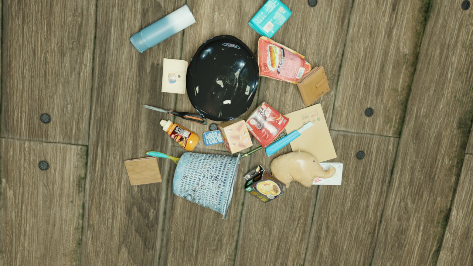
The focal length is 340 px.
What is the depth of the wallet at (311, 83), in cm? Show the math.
Opposite edges: (322, 66), (305, 106)
True size across the line of sight ~ 15.1 cm
Size in pixels = sqrt((322 - 305)**2 + (106 - 66)**2) = 43 px
Distance = focal length * true size / size in pixels = 340 * 15.1 / 43 = 119.4 cm
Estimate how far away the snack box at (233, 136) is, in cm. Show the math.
Opposite edges: (229, 120), (240, 151)
True size across the line of sight ~ 11.2 cm
Size in pixels = sqrt((240 - 229)**2 + (151 - 120)**2) = 33 px
Distance = focal length * true size / size in pixels = 340 * 11.2 / 33 = 115.4 cm
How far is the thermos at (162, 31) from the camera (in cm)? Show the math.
Opposite edges: (133, 46), (191, 13)
True size across the line of sight ~ 21.9 cm
Size in pixels = sqrt((191 - 133)**2 + (46 - 13)**2) = 67 px
Distance = focal length * true size / size in pixels = 340 * 21.9 / 67 = 111.1 cm
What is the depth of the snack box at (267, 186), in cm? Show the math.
Opposite edges: (246, 172), (277, 197)
True size across the line of sight ~ 14.2 cm
Size in pixels = sqrt((277 - 246)**2 + (197 - 172)**2) = 40 px
Distance = focal length * true size / size in pixels = 340 * 14.2 / 40 = 120.7 cm
